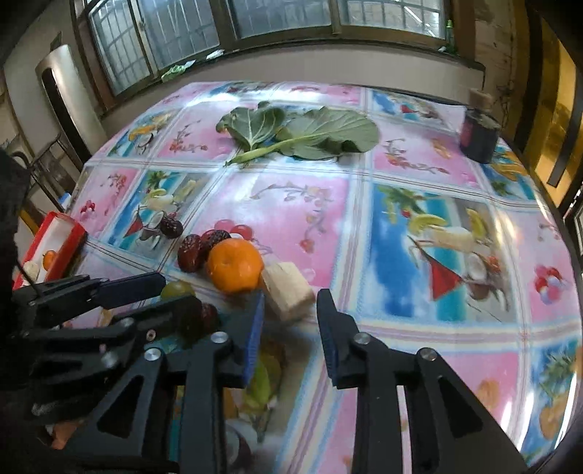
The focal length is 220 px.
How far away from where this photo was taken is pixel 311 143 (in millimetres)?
242

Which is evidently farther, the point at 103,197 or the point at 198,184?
the point at 103,197

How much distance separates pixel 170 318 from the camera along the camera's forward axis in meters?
0.096

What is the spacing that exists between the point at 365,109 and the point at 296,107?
0.332 ft

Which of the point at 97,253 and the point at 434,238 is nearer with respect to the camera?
the point at 434,238

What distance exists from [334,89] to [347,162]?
0.624 feet

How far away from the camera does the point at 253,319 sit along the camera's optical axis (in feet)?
0.300

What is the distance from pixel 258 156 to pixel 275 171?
36 millimetres

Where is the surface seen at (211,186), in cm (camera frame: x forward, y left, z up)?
(22.6, 8.3, 5.8)

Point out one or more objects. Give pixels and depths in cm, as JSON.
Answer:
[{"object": "pale banana chunk", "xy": [289, 290], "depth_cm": 11.7}, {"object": "orange", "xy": [235, 265], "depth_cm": 12.3}]

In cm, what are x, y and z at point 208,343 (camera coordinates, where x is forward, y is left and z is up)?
(7.3, 3.0, -3.8)

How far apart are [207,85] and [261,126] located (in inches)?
10.58

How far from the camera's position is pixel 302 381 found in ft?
0.351

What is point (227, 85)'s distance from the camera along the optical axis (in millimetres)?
355

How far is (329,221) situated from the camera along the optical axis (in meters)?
0.173

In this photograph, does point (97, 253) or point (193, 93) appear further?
point (193, 93)

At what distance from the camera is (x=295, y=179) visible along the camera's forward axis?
0.210m

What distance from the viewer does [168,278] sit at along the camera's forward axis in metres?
0.162
